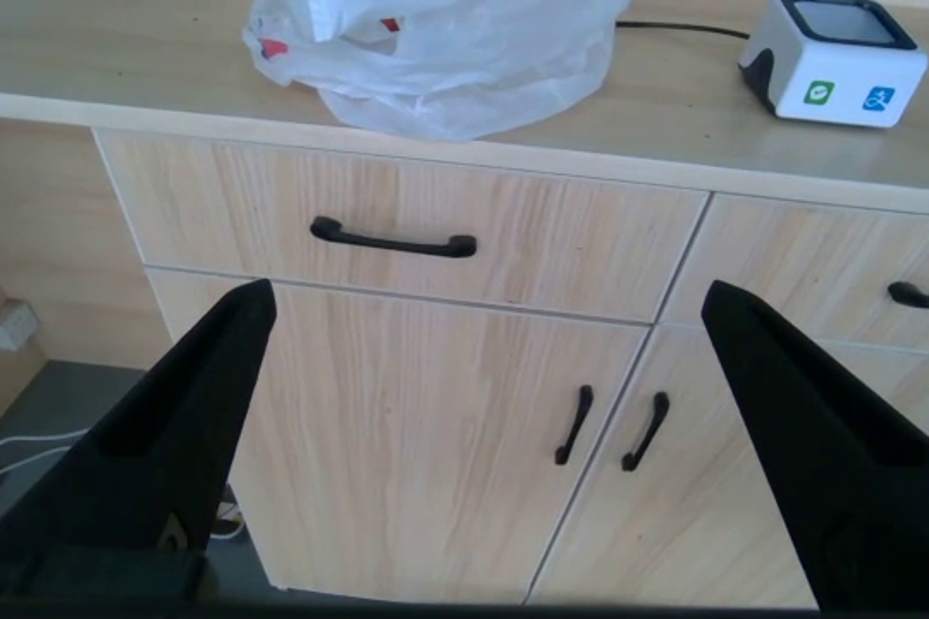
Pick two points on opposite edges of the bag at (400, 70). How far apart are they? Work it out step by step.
True span ≈ 25.9 cm
Edges: (258, 70), (606, 70)
Apparent span = 606 − 258 = 348 px
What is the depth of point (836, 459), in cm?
8.5
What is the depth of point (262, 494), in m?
0.779
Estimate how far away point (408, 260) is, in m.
0.472
